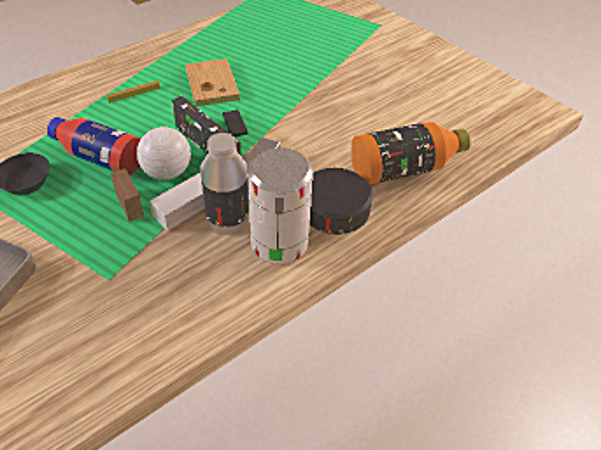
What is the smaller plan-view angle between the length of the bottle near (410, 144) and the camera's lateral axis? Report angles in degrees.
18

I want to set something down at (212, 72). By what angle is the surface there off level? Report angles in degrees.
0

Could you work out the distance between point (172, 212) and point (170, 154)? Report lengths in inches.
3.0

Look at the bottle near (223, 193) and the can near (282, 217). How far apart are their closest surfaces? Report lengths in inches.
0.5

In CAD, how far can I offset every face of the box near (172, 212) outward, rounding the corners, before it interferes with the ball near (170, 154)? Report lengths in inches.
0.7

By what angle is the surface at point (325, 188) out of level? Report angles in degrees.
0

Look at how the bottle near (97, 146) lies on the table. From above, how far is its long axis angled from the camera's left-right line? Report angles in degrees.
25

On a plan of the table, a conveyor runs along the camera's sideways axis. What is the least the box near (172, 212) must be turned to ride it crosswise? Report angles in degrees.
44

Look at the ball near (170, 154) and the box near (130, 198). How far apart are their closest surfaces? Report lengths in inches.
0.8

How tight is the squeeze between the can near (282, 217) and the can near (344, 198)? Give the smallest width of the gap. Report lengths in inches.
0.4

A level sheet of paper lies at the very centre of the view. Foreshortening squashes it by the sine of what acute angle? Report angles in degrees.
49

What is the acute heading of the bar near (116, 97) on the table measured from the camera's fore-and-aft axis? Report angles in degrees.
58

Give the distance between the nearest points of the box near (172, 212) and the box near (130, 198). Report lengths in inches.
0.4

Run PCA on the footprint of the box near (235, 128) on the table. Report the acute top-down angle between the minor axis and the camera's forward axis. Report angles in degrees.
70

